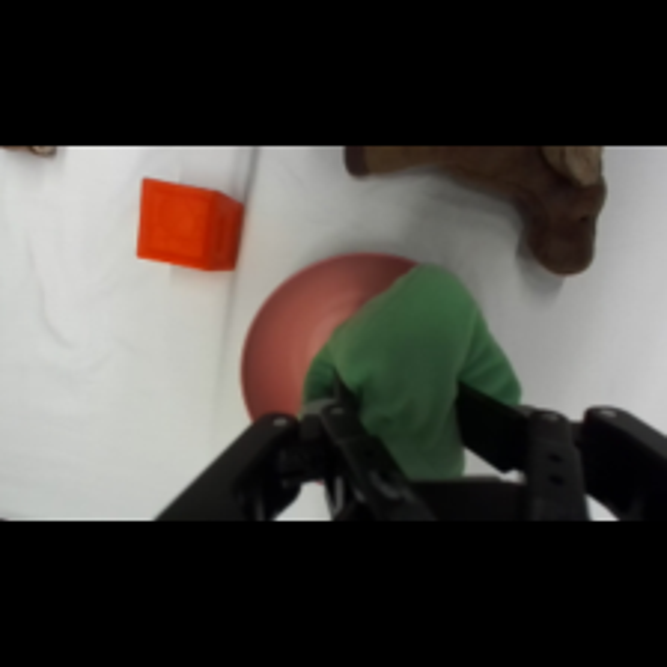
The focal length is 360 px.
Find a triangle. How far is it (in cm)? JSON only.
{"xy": [418, 364], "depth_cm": 13.4}
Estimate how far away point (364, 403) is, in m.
0.130
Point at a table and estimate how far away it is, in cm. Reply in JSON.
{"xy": [90, 388], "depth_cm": 33.8}
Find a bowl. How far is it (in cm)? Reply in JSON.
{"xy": [290, 334], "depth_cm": 29.3}
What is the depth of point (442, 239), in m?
0.292
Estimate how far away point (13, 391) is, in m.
0.344
